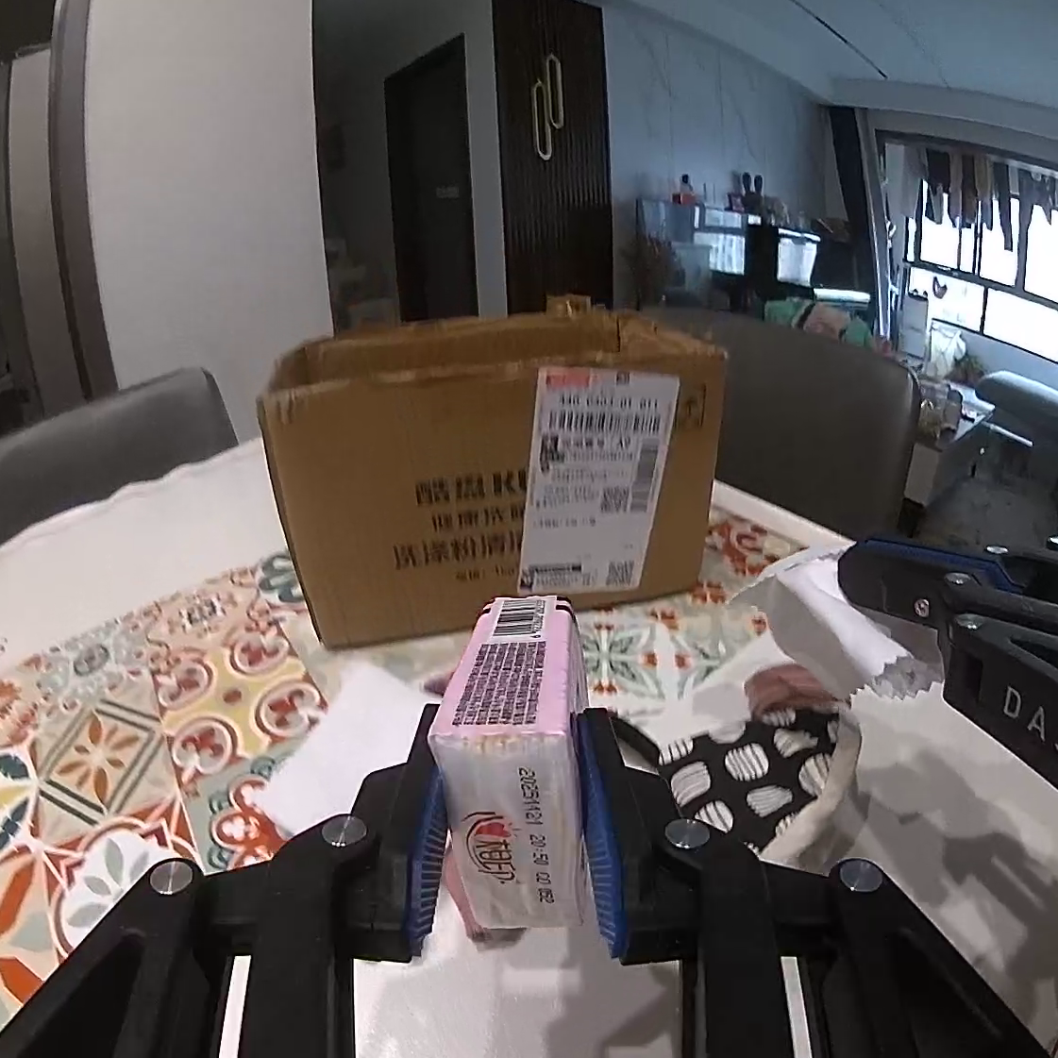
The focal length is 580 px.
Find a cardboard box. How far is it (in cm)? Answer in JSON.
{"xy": [397, 436], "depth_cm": 25.6}
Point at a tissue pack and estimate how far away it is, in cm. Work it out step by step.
Location: (502, 730)
Endpoints: (436, 762), (575, 761)
Size in the image = √((575 − 436)² + (762 − 761)²) = 139 px
Real size ≈ 2.3 cm
Distance from the camera = focal length × real size / size in the image = 580 × 2.3 / 139 = 9.6 cm
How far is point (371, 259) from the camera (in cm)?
334.1
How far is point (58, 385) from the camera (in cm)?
110.7
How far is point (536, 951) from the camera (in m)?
0.18
